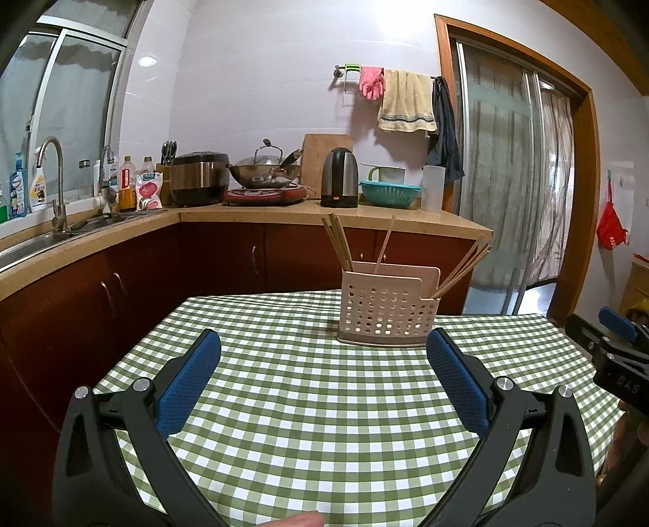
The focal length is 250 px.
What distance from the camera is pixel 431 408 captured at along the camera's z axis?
0.30m

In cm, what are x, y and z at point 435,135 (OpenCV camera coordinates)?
(57.2, -64.8, 107.7)

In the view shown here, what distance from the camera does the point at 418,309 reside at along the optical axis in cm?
41.9

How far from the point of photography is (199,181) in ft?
3.00

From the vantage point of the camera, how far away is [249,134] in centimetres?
124.4

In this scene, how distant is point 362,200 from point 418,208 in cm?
28.5

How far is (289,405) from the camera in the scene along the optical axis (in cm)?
30.8

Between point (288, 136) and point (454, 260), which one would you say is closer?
point (454, 260)

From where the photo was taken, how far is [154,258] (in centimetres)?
71.2

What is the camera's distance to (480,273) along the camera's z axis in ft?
5.21

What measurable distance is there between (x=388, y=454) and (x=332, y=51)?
163.5 cm

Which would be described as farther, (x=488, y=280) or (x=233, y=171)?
(x=488, y=280)

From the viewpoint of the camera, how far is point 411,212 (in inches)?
36.90

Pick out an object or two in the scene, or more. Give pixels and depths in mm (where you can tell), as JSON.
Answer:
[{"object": "green-checked tablecloth", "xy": [324, 397], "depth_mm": 327}, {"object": "kettle", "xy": [340, 176], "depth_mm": 874}, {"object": "kitchen counter", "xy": [324, 215]}, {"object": "beige perforated utensil holder", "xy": [387, 310], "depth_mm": 424}]

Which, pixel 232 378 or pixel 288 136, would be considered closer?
pixel 232 378

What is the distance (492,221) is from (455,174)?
2.143 feet

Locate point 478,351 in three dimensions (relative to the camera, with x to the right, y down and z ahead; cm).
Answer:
(31.4, 18.3, 41.5)

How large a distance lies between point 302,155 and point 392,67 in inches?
29.03
